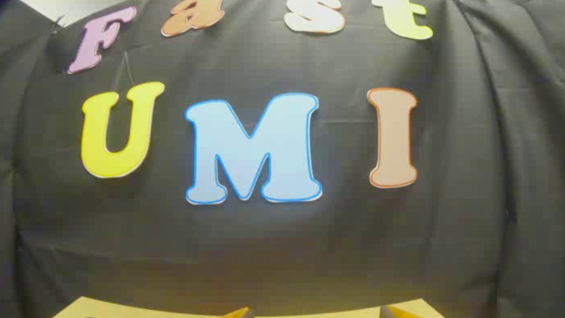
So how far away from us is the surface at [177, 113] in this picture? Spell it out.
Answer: Eighty centimetres
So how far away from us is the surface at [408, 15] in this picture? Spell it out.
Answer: Ninety-four centimetres
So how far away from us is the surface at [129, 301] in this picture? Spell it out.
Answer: Sixty centimetres
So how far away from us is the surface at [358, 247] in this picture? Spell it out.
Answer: Sixty-four centimetres
